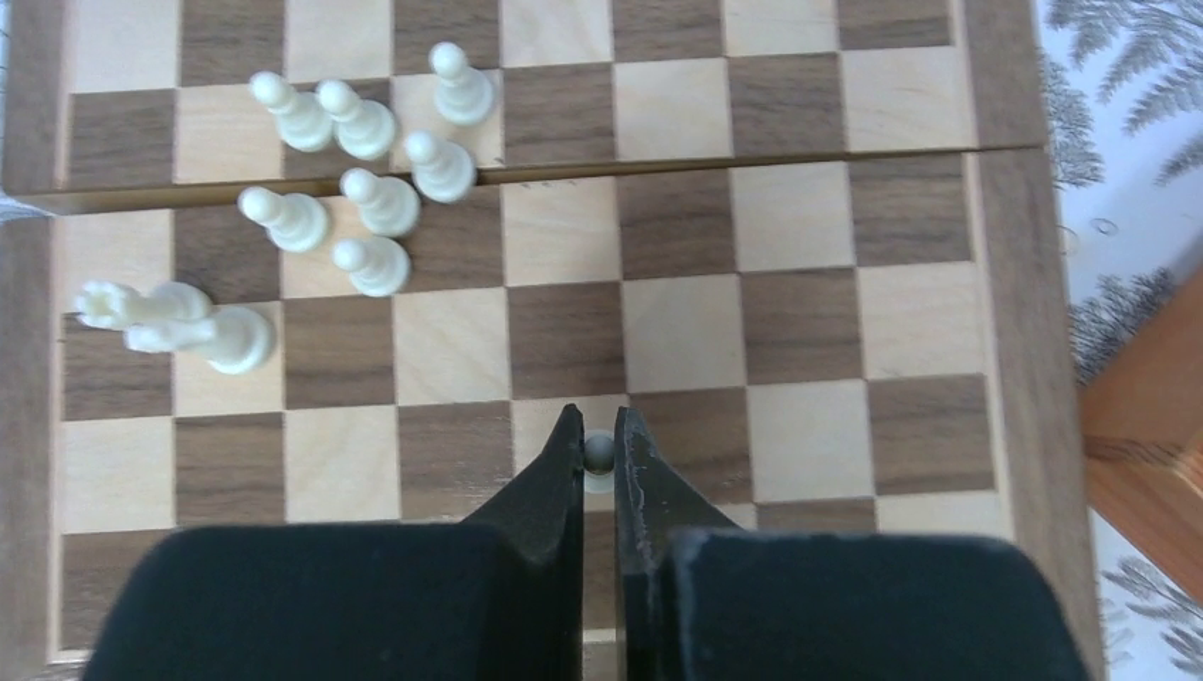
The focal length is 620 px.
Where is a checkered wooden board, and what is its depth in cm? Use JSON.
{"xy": [678, 78], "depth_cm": 16.6}
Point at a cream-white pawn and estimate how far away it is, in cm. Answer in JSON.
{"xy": [382, 195], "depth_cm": 14.9}
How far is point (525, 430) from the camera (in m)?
0.160
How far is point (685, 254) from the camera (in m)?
0.162
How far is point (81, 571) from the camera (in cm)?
16.1
